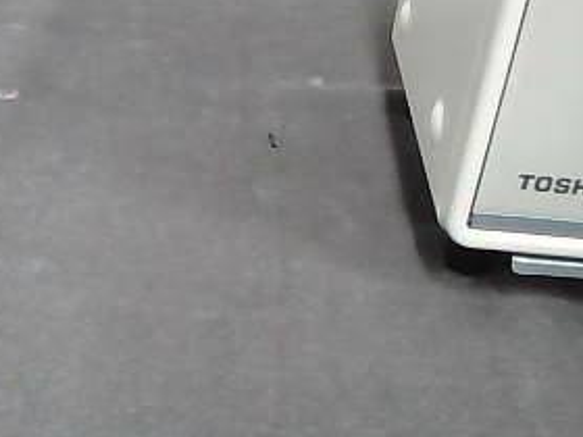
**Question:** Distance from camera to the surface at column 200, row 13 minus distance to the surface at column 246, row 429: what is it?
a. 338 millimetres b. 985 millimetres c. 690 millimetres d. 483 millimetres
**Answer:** a. 338 millimetres

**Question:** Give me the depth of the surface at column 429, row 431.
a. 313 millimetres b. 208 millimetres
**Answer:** a. 313 millimetres

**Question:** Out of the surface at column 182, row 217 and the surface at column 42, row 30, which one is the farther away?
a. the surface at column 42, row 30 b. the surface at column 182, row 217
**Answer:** a. the surface at column 42, row 30

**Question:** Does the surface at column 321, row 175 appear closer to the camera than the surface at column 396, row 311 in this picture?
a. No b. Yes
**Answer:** a. No

